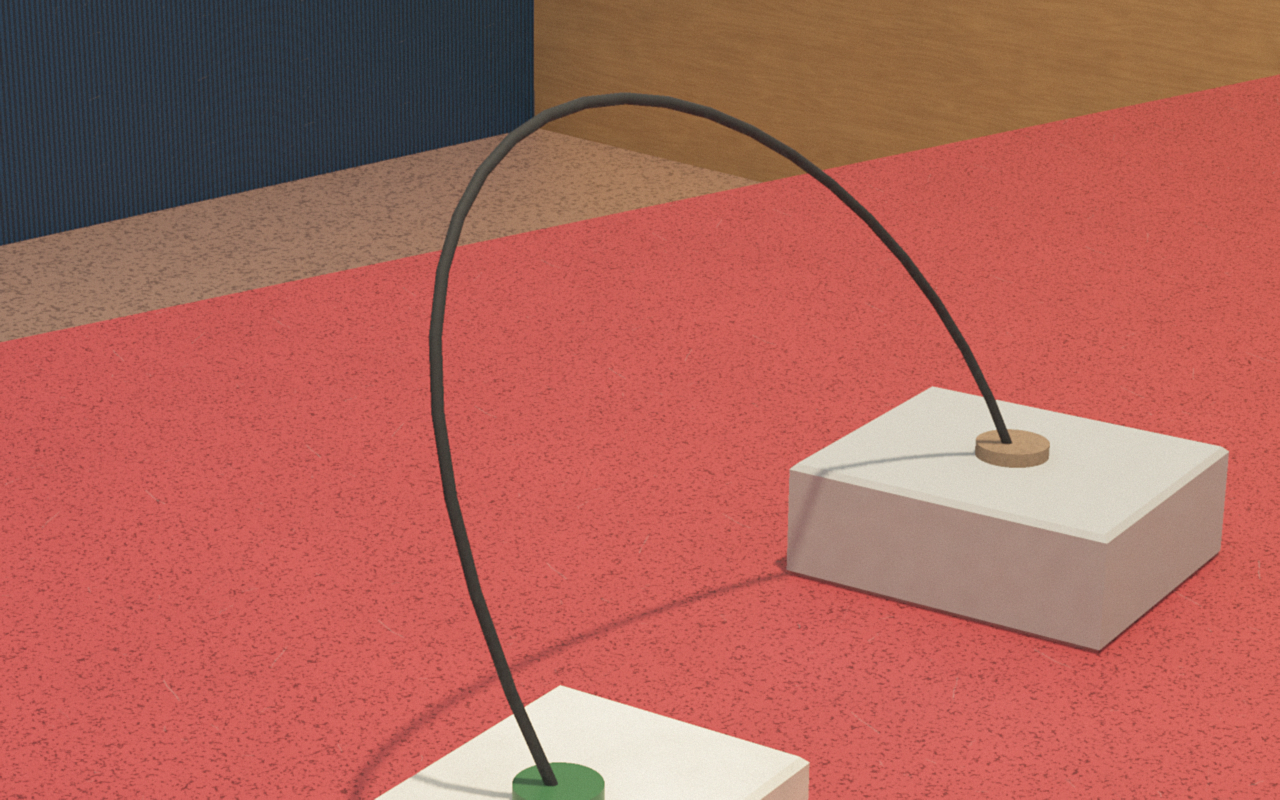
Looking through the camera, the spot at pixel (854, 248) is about 132.1 cm away.
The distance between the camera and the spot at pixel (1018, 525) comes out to 86.8 cm.
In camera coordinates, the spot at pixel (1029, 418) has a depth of 95.9 cm.
